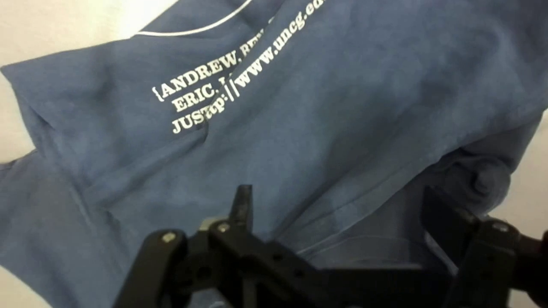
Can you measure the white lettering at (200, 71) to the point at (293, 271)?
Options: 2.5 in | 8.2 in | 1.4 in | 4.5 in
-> 8.2 in
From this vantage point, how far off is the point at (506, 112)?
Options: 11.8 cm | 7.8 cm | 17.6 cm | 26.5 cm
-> 26.5 cm
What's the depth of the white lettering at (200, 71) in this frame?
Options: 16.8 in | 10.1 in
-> 10.1 in
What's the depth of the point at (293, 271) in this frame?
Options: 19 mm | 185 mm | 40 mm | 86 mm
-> 86 mm
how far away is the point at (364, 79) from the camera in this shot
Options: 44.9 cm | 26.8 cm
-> 26.8 cm
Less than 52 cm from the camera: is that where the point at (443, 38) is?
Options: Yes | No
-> Yes
